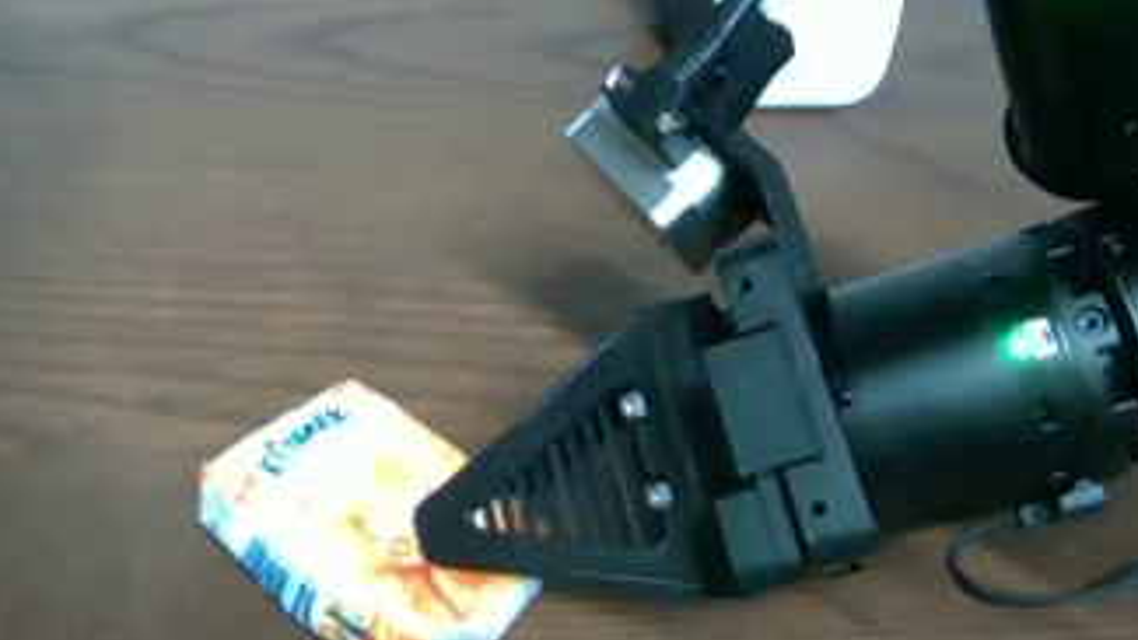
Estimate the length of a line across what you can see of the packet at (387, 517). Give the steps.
Actual span ≈ 5.7 cm
Edge pixels: (289, 611), (457, 452)
Apparent span = √((457 − 289)² + (611 − 452)²) = 231 px
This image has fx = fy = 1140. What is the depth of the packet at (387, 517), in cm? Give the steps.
Depth = focal length × actual span / apparent span = 1140 × 5.7 / 231 = 28.1 cm
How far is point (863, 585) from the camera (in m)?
0.308
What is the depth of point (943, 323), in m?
0.221
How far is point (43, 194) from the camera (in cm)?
40.8
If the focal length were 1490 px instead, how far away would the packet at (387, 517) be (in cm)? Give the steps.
Depth = focal length × actual span / apparent span = 1490 × 5.7 / 231 = 36.8 cm
